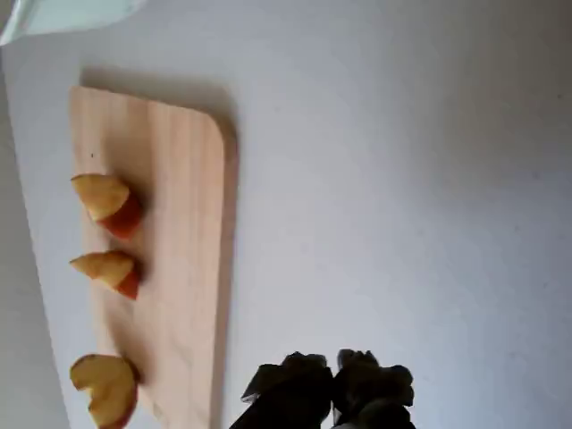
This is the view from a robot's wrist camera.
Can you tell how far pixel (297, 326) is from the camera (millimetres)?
Around 154mm.
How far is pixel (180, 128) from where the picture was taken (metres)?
0.157m.
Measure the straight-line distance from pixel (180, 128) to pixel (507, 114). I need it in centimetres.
I get 13.2cm.
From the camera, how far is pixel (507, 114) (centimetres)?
Estimated at 8.6cm.
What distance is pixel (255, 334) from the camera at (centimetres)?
I'd estimate 17.5cm.
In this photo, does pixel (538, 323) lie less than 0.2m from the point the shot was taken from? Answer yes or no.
yes
